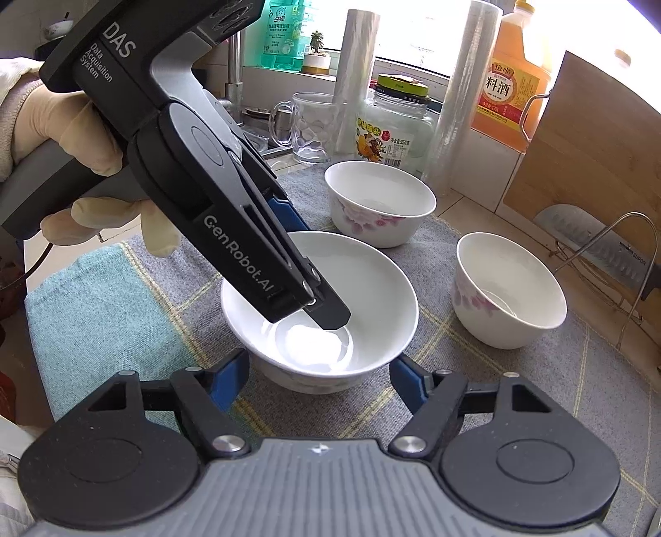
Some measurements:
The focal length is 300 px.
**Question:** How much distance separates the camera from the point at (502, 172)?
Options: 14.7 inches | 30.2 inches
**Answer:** 14.7 inches

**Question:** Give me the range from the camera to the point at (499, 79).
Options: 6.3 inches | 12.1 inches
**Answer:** 12.1 inches

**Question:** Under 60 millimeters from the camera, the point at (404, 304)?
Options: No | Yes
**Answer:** No

